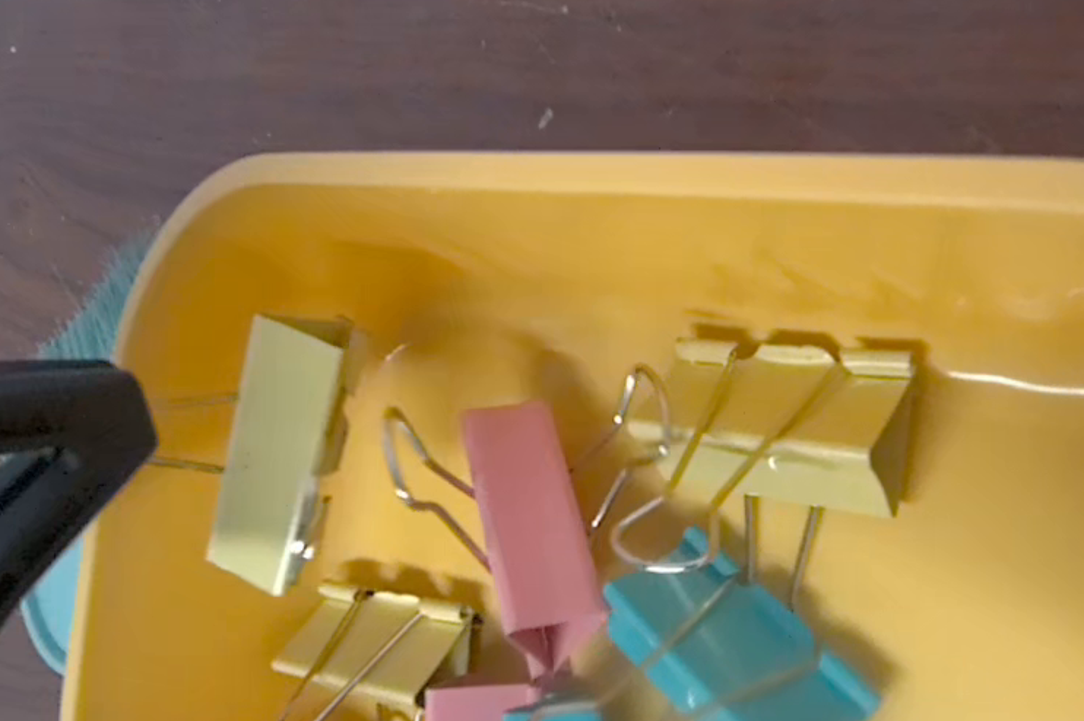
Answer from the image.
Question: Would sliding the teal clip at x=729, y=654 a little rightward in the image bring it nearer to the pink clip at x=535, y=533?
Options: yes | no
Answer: no

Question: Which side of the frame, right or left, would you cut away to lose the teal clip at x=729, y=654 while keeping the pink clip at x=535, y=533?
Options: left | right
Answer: right

